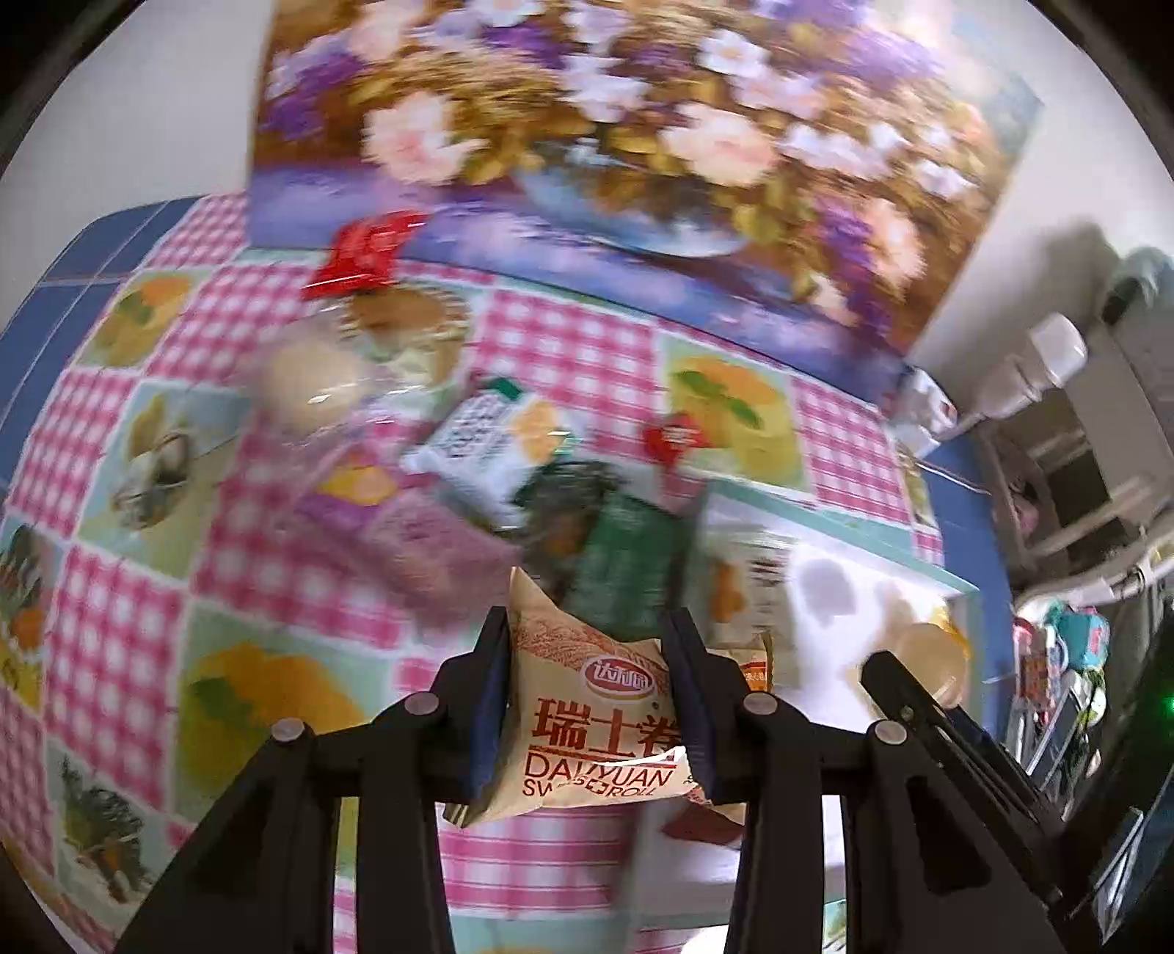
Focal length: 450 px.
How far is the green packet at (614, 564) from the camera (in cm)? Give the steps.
Physical size ≈ 4.5 cm
Edges: (581, 552), (670, 584)
Size in pixels = √((670 − 581)² + (584 − 552)²) = 95 px
Distance = focal length × physical size / size in pixels = 450 × 4.5 / 95 = 21.3 cm
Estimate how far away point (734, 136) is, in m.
0.213
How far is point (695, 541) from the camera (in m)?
0.219
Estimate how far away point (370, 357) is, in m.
0.245
